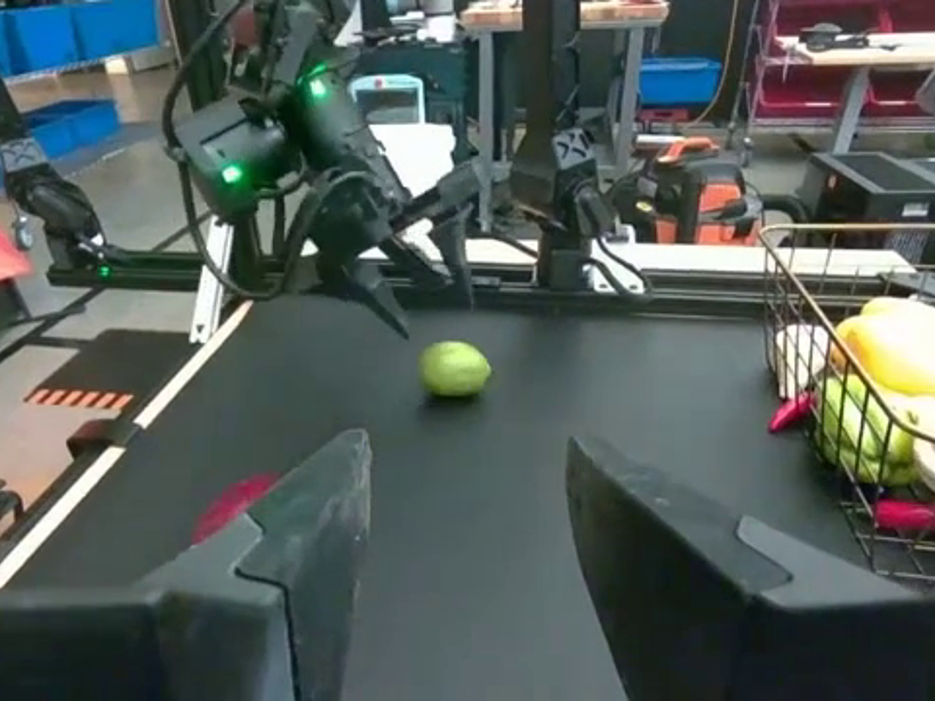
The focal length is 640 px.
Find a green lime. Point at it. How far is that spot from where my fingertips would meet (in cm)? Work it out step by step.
Where the fingertips would meet: pixel (474, 461), depth ≈ 10.9 cm
Green lime: pixel (454, 367), depth ≈ 53.4 cm
Ahead = object depth - fingertip depth = 53.4 - 10.9 = 42.5 cm
Right of the fingertips ≈ 2.5 cm
Down from the fingertips ≈ -0.7 cm
Straight-line distance = sqrt(ahead^2 + right^2 + down^2) = sqrt(42.5^2 + 2.5^2 + (-0.7)^2) = 42.6 cm
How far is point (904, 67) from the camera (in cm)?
296.2
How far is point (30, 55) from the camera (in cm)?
356.0
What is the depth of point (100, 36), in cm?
398.4
